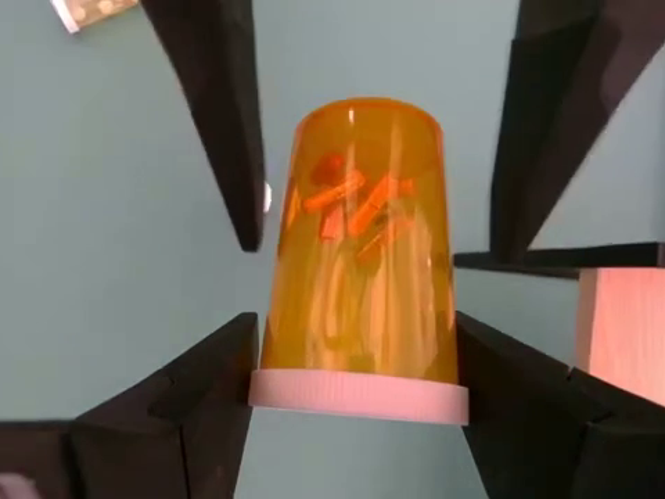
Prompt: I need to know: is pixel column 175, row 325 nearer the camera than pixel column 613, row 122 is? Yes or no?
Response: yes

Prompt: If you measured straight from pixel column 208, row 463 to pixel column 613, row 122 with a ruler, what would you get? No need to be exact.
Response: 44 centimeters

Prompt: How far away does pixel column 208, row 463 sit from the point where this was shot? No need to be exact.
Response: 7 centimeters

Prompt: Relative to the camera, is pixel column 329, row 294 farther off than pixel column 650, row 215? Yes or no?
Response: no

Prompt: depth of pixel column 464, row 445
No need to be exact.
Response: 36 centimeters

